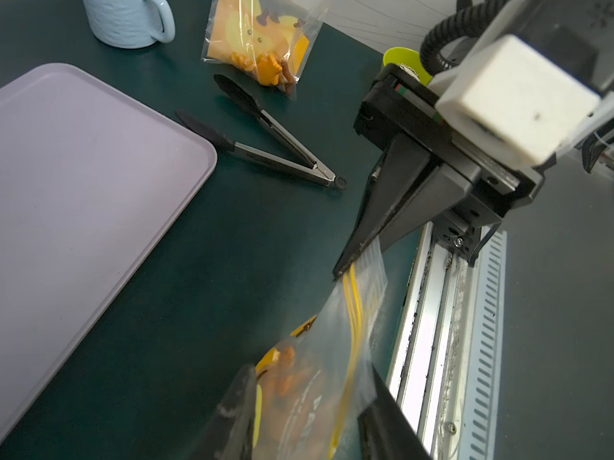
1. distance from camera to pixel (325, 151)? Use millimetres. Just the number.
454
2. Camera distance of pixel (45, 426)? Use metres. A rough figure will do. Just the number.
0.25
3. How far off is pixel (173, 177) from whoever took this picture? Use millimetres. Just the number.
371
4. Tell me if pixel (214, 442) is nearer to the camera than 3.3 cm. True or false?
False
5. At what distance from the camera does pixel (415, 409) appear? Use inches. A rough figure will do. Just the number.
13
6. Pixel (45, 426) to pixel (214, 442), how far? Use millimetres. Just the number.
291
